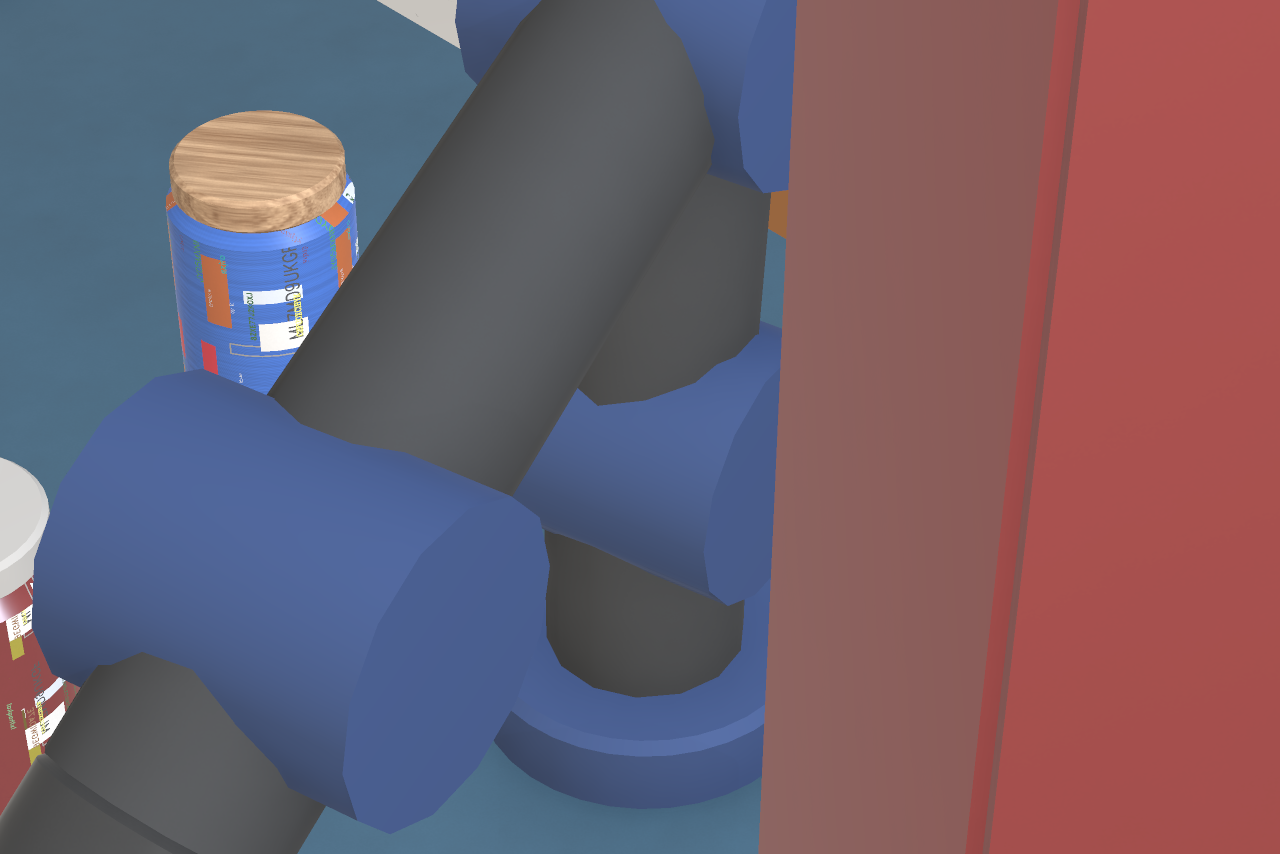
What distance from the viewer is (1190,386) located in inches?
20.01

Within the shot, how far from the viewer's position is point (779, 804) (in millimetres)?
925

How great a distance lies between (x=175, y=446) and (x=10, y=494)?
22.4cm

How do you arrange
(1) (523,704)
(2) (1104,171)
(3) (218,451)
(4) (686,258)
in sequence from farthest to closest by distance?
(1) (523,704)
(4) (686,258)
(3) (218,451)
(2) (1104,171)

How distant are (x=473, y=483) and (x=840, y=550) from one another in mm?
104

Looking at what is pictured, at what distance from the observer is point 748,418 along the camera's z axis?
98.2 cm

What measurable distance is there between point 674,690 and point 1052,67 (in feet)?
2.05

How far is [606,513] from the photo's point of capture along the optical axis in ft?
3.30

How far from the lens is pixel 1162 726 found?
56.0 centimetres

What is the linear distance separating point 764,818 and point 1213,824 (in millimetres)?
404

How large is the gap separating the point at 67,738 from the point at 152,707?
0.03 meters

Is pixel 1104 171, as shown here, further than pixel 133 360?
No

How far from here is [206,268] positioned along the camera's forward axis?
114.5 cm

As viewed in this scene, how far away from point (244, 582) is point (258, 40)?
0.78 m

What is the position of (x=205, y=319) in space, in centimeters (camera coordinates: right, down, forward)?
(-17.2, -4.3, 116.3)

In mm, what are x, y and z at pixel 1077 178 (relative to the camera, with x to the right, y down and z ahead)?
(72, -41, 479)

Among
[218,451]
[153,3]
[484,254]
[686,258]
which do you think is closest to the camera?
[218,451]

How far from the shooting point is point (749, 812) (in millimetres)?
1078

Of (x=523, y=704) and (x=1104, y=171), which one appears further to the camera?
(x=523, y=704)

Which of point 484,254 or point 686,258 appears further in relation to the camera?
point 686,258

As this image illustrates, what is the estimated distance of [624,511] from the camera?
1.00m

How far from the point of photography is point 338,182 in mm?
1145

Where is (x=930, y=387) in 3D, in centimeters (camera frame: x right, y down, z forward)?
(6.0, -0.8, 60.2)
